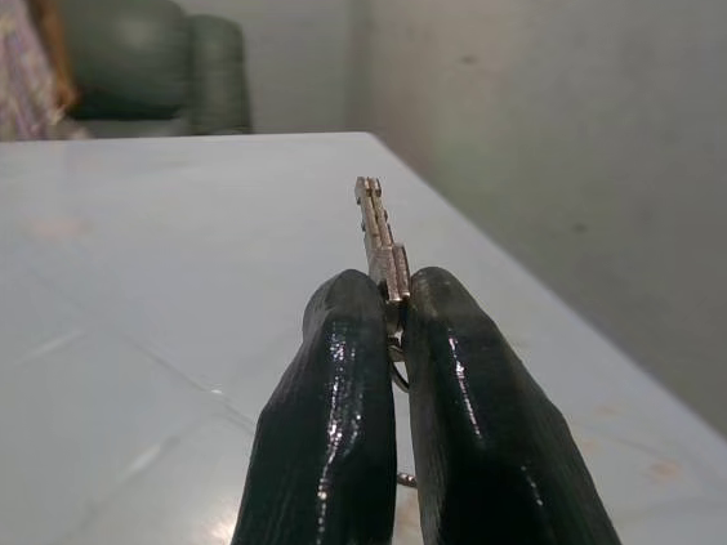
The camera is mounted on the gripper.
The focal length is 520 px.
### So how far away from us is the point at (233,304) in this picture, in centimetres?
Approximately 32.9 centimetres.

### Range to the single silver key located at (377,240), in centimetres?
The camera is 10.9 centimetres from the single silver key located at (377,240).

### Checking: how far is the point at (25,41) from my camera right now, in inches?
Looks like 41.8 inches.

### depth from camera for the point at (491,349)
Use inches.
I'd estimate 2.8 inches.

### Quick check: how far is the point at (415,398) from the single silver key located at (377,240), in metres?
About 0.038 metres apart.

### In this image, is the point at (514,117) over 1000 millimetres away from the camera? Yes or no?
no

